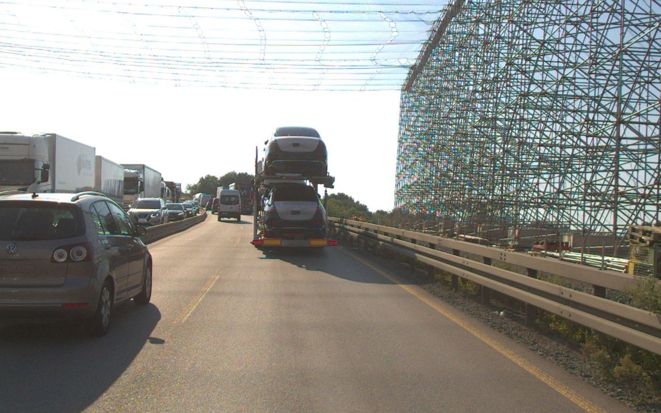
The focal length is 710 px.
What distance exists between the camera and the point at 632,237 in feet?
52.4

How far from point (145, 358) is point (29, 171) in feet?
70.6

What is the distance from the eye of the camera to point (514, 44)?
39506 mm

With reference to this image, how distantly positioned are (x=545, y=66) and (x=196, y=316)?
94.1 ft

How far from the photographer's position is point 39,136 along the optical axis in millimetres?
26299

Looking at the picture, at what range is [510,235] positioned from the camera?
35.6 m

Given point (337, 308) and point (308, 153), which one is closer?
point (337, 308)

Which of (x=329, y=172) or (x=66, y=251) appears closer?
(x=66, y=251)

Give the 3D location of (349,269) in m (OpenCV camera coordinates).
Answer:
(0.44, 1.42, 16.88)

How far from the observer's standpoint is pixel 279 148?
20.5 metres

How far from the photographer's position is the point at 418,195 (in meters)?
64.6

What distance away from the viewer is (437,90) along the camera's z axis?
5498 centimetres

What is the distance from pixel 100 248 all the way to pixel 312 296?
4.78m

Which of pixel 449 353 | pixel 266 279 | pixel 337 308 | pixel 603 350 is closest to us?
pixel 603 350

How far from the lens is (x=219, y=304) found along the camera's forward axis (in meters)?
10.6

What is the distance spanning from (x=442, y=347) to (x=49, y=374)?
3988 mm

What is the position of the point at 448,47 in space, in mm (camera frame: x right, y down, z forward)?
(8654, -11169, 52583)

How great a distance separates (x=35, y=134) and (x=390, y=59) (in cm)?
4855

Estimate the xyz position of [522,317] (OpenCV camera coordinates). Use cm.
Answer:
(268, 147, 1003)

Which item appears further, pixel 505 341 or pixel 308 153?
pixel 308 153

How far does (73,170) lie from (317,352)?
83.4ft

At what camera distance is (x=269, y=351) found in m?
7.40

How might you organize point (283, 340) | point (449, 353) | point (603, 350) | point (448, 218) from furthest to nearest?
point (448, 218), point (283, 340), point (449, 353), point (603, 350)
